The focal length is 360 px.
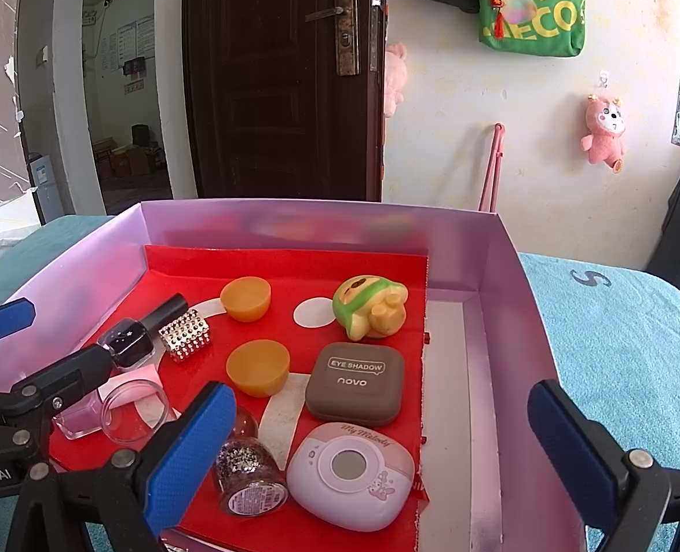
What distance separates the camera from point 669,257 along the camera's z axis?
34.79 inches

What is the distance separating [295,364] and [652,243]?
4.831 feet

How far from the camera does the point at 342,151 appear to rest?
90.0 centimetres

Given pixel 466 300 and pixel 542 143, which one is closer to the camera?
pixel 466 300

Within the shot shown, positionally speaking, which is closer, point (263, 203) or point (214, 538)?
point (214, 538)

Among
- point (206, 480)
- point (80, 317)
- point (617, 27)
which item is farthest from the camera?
point (617, 27)

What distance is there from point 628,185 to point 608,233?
20.4 centimetres

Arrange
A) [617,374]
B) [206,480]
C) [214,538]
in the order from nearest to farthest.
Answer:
[214,538] → [206,480] → [617,374]

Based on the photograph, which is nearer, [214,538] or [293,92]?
[214,538]

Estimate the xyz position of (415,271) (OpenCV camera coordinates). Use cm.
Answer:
(5.5, -0.4, 25.5)

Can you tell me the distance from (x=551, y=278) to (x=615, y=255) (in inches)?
46.40

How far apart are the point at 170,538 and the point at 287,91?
3.291 feet

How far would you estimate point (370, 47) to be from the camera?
2.353 ft

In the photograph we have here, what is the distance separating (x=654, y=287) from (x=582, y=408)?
20.4 centimetres

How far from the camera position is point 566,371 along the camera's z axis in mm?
186

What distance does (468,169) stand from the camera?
1099 millimetres

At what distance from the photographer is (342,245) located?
265 mm

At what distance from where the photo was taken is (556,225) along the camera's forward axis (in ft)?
3.585

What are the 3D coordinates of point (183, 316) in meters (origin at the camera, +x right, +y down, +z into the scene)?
(-0.104, 0.026, 0.218)

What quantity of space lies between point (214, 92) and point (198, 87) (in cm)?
10.5

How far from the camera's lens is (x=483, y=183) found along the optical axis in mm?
1061

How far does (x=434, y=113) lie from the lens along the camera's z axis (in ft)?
3.391

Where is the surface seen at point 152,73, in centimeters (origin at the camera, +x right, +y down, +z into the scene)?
(-228.8, -235.9, 327.0)
